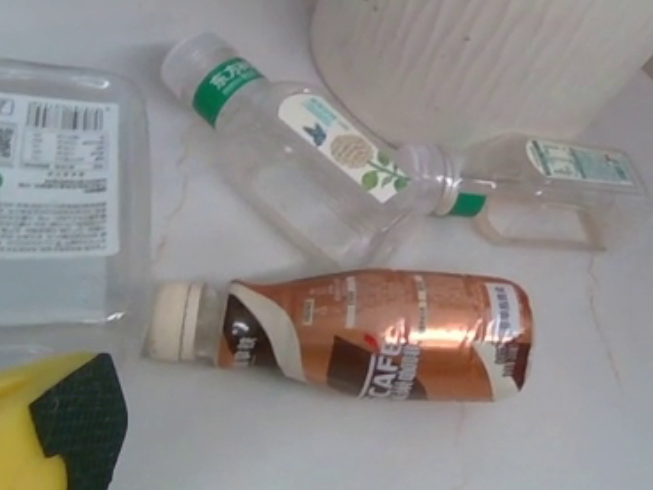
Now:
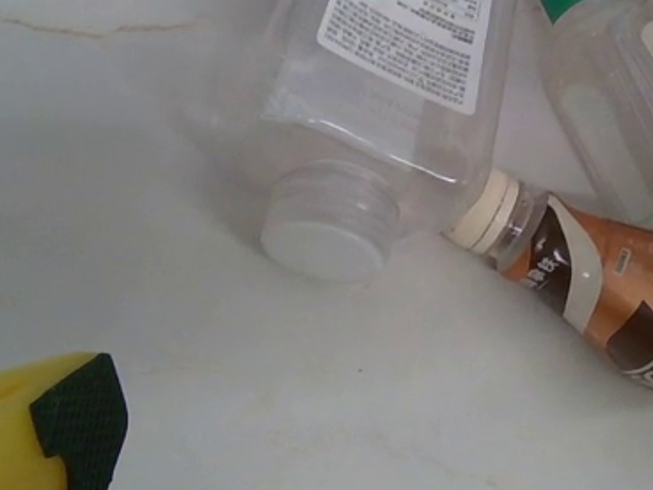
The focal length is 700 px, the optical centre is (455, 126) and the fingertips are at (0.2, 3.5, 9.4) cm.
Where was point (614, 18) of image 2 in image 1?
[257, 106]
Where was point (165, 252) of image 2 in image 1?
out of view
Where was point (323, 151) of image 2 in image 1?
out of view
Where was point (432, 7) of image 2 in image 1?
[58, 175]
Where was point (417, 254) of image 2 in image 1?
[136, 382]
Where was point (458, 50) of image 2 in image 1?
[93, 202]
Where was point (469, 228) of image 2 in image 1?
[166, 342]
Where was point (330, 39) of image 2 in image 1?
out of view
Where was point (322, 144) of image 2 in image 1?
out of view
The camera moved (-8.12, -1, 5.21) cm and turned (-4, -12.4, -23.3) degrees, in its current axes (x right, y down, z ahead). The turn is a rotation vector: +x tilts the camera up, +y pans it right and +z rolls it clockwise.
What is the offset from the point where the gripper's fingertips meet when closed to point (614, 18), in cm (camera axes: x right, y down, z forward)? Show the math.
In image 1: (257, 106)
Lens distortion: small
Corrected for the turn = (257, 106) rotated by (4, 12.4, 23.3) degrees = (442, 15)
Disparity in x = 442 - 614 = -172 px
Pixels from centre = 442 - 455 = -13 px
Depth = (focal length * move right - pixels from centre * move ahead) / disparity = (700 * (-8.12) - (-13) * 5.21) / (-172) = (-5684 - (-67.73)) / (-172) = -5616.27 / (-172) = 32.7 cm
Right of the camera = (x - centre x) * depth / focal length = (614 - 455) * 32.7 / 700 = 7.4 cm
Down from the camera = (y - centre y) * depth / focal length = (18 - 126) * 32.7 / 700 = -5.0 cm
Offset = (right, down, depth) - fingertips = (7.4, -5.0, 32.7) - (0.2, 3.5, 9.4) = (7.2, -8.5, 23.3) cm
Is that point where the fingertips would close? no
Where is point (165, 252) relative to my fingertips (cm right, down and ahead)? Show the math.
In image 1: out of view, so can't triangulate
Depth ~ 21.6 cm
Right of the camera = (x - centre x) * depth / focal length = (165 - 455) * 21.6 / 700 = -8.9 cm
Down from the camera = (y - centre y) * depth / focal length = (252 - 126) * 21.6 / 700 = 3.9 cm
Offset = (right, down, depth) - fingertips = (-8.9, 3.9, 21.6) - (0.2, 3.5, 9.4) = (-9.1, 0.4, 12.2) cm
Is that point where the fingertips would close? no
